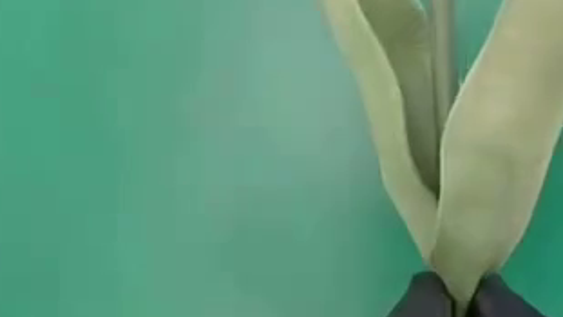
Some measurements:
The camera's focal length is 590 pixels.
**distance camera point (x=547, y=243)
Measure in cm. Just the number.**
11.9

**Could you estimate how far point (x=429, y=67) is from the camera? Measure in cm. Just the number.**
12.1

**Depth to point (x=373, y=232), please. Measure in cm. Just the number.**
13.0

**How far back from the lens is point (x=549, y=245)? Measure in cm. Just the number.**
11.9

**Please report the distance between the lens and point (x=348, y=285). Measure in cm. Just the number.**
13.3

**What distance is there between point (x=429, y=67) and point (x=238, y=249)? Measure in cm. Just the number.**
6.1

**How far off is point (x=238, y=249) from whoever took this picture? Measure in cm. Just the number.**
14.2

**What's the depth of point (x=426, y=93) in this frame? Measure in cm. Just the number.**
12.2

